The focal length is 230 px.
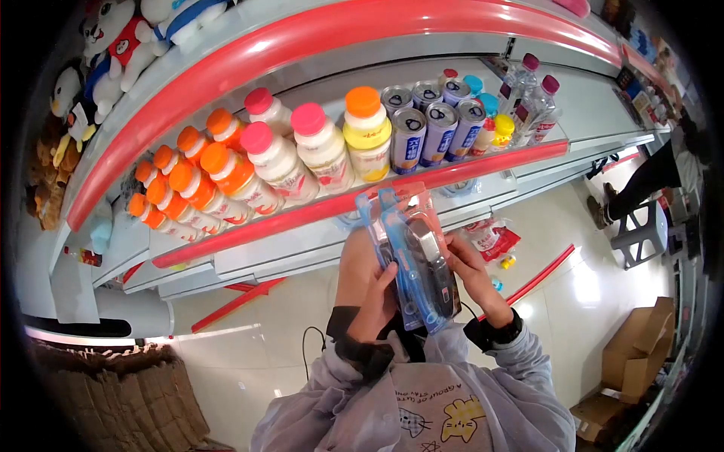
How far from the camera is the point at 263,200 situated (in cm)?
35.8

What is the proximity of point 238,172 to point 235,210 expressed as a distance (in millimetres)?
124

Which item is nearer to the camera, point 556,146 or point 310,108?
point 310,108

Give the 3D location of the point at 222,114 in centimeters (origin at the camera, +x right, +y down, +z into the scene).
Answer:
(-19.9, -15.0, 25.6)

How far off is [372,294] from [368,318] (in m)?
0.04

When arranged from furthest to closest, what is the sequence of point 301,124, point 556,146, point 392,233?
1. point 556,146
2. point 392,233
3. point 301,124

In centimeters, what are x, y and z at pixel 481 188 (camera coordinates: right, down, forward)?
(40.8, -11.2, 73.2)

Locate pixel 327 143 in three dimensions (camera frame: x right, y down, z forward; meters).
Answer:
(-0.045, -0.096, 0.275)

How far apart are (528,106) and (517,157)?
172 mm

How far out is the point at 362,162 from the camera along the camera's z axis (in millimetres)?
343

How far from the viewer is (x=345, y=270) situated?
599mm

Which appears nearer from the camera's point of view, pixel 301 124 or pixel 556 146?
pixel 301 124

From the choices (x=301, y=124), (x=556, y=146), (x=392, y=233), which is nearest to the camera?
(x=301, y=124)

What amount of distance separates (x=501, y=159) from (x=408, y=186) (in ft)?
0.93

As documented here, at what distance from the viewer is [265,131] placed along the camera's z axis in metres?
0.24

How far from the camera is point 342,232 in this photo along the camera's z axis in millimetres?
758

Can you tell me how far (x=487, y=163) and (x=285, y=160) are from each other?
1.349 feet

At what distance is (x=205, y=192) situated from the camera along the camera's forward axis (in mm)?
290

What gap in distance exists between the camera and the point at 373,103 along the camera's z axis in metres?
0.24

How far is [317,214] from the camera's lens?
1.655ft

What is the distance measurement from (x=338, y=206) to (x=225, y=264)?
545 mm

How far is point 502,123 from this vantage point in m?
0.34
